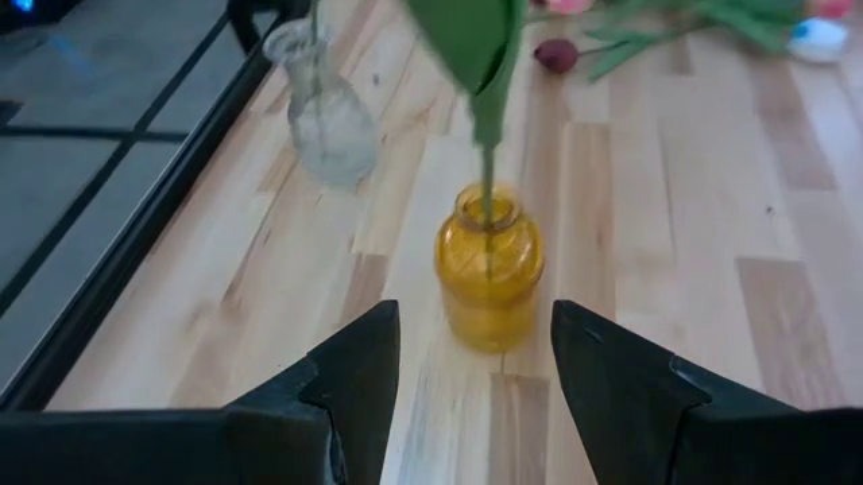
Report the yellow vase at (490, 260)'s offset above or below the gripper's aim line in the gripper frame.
Move 1.2 inches down.
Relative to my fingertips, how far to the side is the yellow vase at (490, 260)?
Around 0.7 inches to the right.
